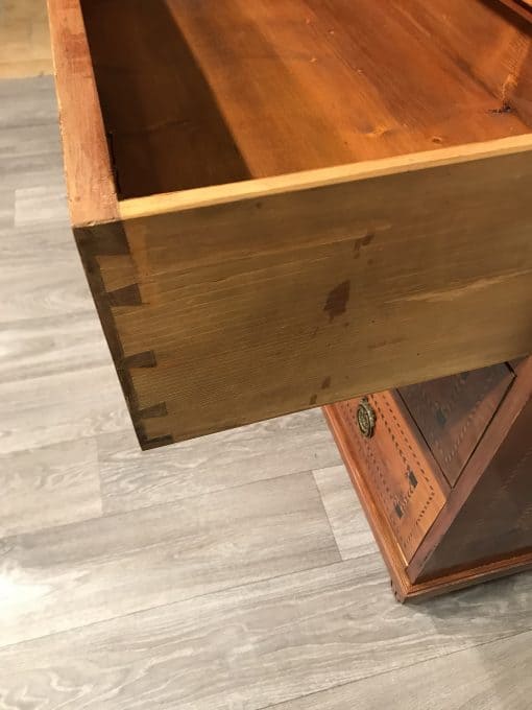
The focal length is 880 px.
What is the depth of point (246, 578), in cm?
155.9
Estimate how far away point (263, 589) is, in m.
1.547
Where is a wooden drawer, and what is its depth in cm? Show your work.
Position in the image: (396, 467)
Edge pixels: (367, 398), (421, 540)
Span in pixels = sqrt((421 - 367)^2 + (540 - 398)^2) = 152 px
True span ≈ 25.0 cm
Distance from the camera = focal length * true span / span in pixels = 880 * 25.0 / 152 = 144.7 cm
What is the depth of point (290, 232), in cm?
87.3
